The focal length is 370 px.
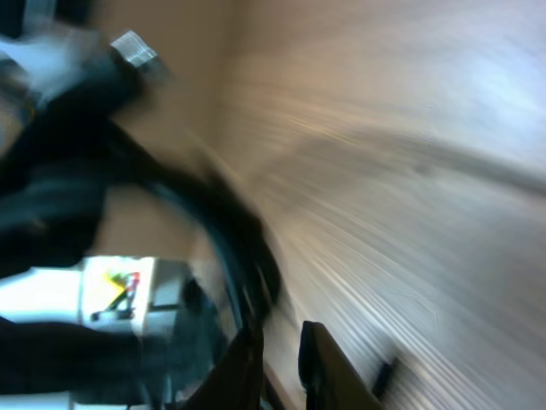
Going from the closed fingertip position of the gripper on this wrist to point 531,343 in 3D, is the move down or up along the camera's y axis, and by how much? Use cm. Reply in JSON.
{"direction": "down", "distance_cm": 5.4}

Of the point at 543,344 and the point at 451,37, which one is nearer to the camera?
the point at 543,344

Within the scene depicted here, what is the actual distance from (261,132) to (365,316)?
14.50 inches

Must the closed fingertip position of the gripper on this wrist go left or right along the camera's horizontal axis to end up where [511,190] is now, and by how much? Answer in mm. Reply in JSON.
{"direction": "right", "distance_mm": 163}

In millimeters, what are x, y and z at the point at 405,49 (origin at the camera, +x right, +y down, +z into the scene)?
(127, -149, 348)

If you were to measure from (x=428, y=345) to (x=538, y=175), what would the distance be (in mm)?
157

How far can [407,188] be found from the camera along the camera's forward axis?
333mm

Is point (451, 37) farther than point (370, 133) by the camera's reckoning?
No

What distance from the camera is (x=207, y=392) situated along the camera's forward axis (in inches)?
2.36

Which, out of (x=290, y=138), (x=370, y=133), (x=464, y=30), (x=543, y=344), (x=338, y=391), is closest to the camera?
(x=338, y=391)

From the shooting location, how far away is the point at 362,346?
36.9cm

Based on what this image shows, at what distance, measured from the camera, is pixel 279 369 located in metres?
0.514

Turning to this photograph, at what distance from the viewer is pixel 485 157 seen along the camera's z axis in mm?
268

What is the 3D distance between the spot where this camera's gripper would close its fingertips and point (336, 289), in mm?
332

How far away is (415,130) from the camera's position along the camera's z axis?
328 mm

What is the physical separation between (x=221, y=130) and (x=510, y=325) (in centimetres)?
68.2

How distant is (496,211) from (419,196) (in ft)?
0.234

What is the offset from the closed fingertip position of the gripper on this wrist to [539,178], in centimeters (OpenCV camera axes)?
(17.1, -5.2, 13.8)

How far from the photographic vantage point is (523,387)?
0.761ft

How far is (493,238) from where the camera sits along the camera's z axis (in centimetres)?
25.8

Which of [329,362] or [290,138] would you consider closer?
[329,362]

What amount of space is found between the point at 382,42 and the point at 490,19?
120 mm

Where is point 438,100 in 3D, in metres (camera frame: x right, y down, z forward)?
(0.142, -0.089, 0.309)

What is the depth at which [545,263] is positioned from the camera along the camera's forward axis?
22.6 cm

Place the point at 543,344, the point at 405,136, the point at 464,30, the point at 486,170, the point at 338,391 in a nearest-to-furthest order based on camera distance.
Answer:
the point at 338,391 < the point at 543,344 < the point at 486,170 < the point at 464,30 < the point at 405,136

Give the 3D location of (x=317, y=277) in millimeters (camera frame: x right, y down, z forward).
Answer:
(55, 88, 448)

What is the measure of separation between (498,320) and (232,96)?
64.5cm
